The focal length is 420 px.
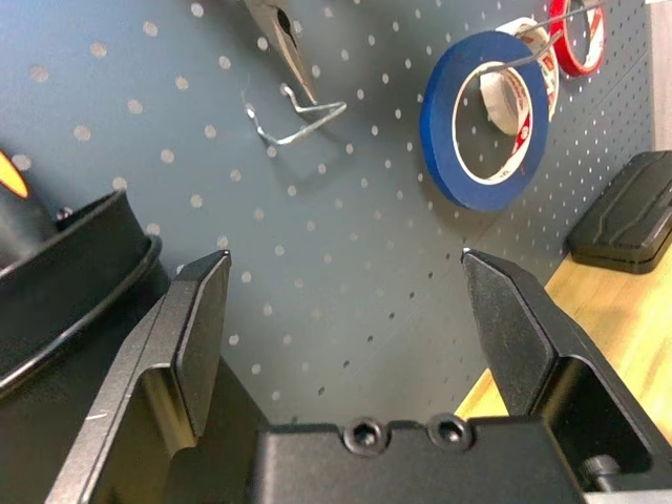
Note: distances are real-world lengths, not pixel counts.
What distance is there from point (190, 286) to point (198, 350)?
0.053 feet

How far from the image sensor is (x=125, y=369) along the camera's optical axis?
77 mm

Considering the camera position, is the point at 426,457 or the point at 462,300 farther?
the point at 462,300

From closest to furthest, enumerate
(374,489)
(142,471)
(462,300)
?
1. (374,489)
2. (142,471)
3. (462,300)

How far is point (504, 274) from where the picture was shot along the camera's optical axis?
0.11 m

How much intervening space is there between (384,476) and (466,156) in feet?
1.04

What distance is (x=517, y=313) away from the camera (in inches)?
3.82

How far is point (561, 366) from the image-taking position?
0.08 metres

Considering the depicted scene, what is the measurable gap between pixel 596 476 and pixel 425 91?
10.69 inches

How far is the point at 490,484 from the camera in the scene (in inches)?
2.14

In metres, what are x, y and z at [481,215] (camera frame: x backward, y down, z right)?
(-0.364, -0.034, 0.127)

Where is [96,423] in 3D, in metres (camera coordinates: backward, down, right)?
(-0.067, 0.028, -0.039)

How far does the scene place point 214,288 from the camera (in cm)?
11.1

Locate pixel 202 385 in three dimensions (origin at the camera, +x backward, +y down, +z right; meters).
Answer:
(-0.095, 0.030, -0.031)

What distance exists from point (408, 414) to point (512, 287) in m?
0.26

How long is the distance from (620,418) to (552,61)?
408 mm

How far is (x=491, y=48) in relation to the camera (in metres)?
0.31

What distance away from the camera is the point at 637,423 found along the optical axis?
0.225 feet

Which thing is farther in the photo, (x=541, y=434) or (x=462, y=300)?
(x=462, y=300)

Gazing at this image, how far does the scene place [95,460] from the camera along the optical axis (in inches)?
2.44

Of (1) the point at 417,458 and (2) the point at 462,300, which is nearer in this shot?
(1) the point at 417,458

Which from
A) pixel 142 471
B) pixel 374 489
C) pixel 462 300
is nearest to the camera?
pixel 374 489
